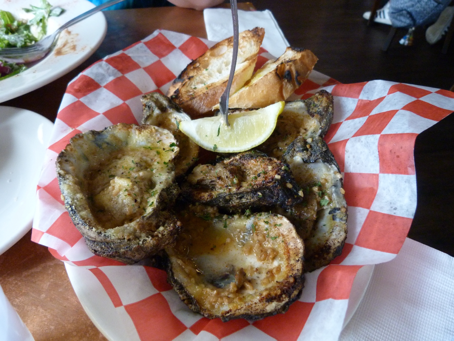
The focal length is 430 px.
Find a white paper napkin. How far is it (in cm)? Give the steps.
Pixel: (245, 22)
Edges: (203, 16), (288, 42)
Span in the image = sqrt((288 - 203)**2 + (42 - 16)**2) = 89 px
Real span ~ 9.7 cm
Depth = focal length * real span / span in the image = 430 * 9.7 / 89 = 46.9 cm
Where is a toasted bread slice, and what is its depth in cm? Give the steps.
Pixel: (275, 80)
Edges: (215, 107), (314, 54)
Span in the image = sqrt((314 - 215)**2 + (107 - 54)**2) = 112 px
Real span ~ 9.1 cm
Depth = focal length * real span / span in the image = 430 * 9.1 / 112 = 34.9 cm
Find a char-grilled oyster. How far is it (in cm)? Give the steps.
Pixel: (121, 190)
Edges: (107, 127), (136, 261)
Span in the image = sqrt((136 - 107)**2 + (261 - 127)**2) = 137 px
Real span ~ 8.4 cm
Depth = focal length * real span / span in the image = 430 * 8.4 / 137 = 26.4 cm
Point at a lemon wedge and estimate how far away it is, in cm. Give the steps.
Pixel: (237, 130)
Edges: (189, 137), (277, 120)
Span in the image = sqrt((277 - 189)**2 + (137 - 120)**2) = 90 px
Real span ~ 6.2 cm
Depth = focal length * real span / span in the image = 430 * 6.2 / 90 = 29.6 cm
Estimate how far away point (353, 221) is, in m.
0.275
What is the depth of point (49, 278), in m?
0.270
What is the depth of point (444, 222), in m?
0.395
